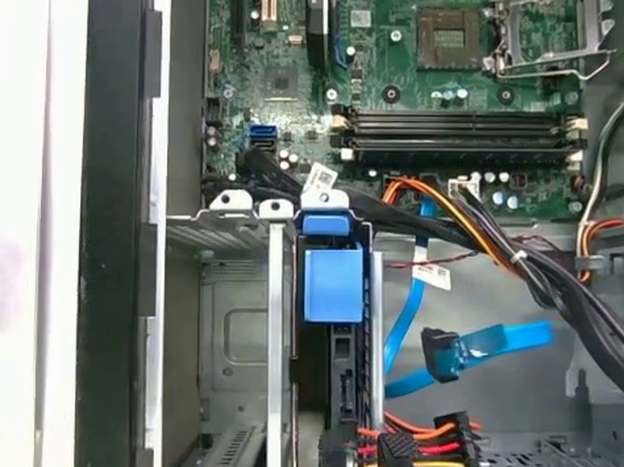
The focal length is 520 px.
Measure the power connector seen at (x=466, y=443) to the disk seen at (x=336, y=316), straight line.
Approximately 71 millimetres.
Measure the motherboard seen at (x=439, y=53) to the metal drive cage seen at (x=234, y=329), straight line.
Approximately 223 millimetres.
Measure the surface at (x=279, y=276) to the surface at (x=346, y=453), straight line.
Approximately 71 millimetres.
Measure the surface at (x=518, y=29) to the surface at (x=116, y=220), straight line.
Approximately 287 millimetres.
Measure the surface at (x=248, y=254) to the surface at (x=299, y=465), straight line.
Approximately 171 millimetres.
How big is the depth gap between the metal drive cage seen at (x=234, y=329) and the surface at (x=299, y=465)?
Approximately 153 millimetres.
